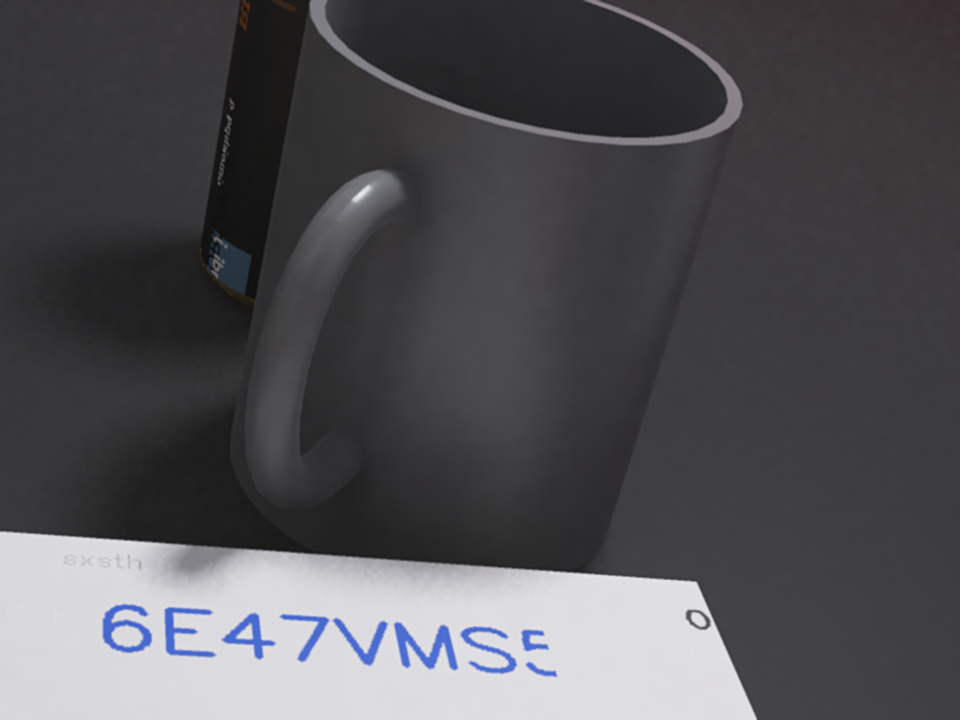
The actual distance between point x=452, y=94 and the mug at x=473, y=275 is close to 0.085m.
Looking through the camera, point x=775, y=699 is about 0.365m away.
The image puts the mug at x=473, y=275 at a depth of 0.335m.
